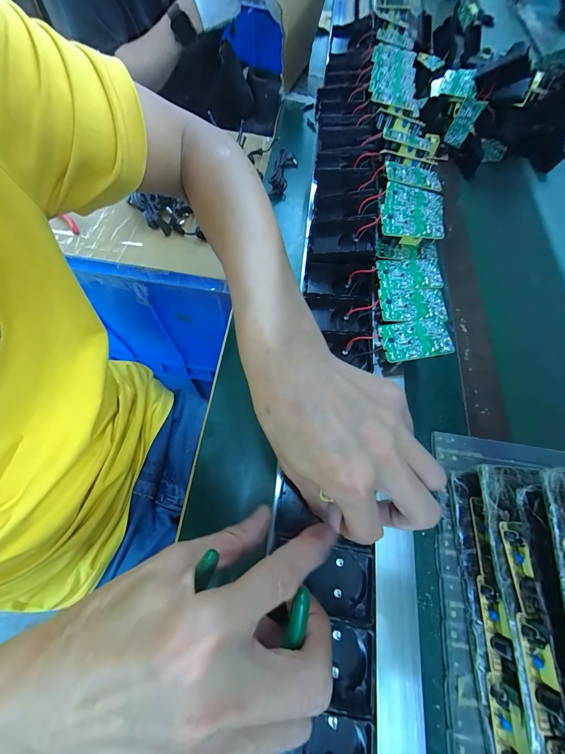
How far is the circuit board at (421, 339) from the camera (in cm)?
26.4
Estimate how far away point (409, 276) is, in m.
0.29
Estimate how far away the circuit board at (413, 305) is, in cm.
27.7
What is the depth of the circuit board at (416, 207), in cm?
29.9
